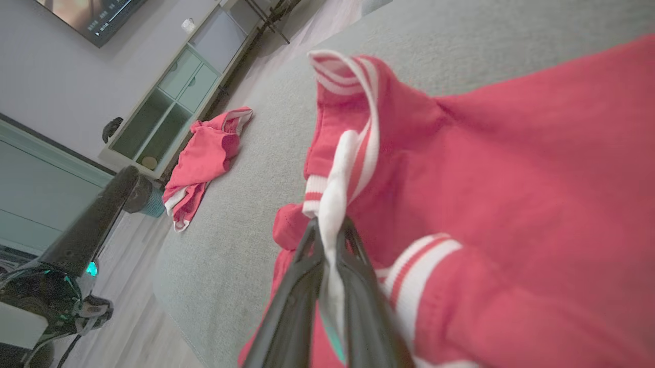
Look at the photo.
- farther from viewpoint the red garment at pixel (537, 193) vs the spot at (254, 25): The spot at (254, 25).
- the red garment at pixel (537, 193) to the spot at (242, 336) straight line: 21.7 cm.
- camera-nearest of the spot at (216, 21) and the spot at (486, 104): The spot at (486, 104).
- the spot at (213, 61) observed depth: 204.1 cm.
- the spot at (501, 120) or the spot at (242, 336) nearer camera: The spot at (501, 120).
- lens-to-spot at (125, 138) distance: 170.1 cm.
- est. distance the spot at (213, 61) to the spot at (486, 104): 244.6 cm.
